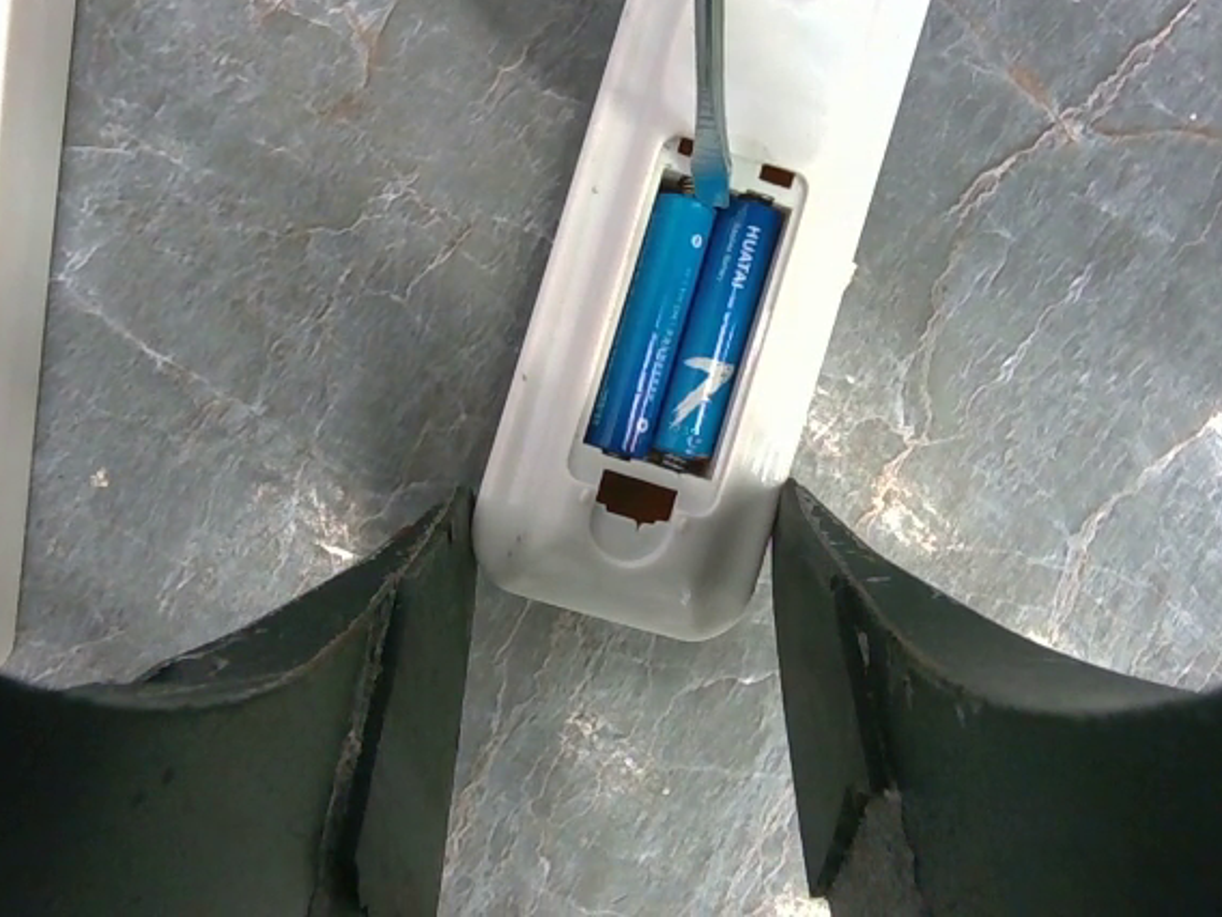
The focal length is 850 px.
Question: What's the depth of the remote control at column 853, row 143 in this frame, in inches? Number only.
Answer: 5.4

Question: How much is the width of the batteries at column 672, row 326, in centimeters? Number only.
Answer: 2.2

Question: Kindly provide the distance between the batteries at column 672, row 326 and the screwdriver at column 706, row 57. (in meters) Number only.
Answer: 0.041

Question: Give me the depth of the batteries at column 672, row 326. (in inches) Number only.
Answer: 5.4

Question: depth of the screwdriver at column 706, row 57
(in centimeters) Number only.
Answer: 12.1

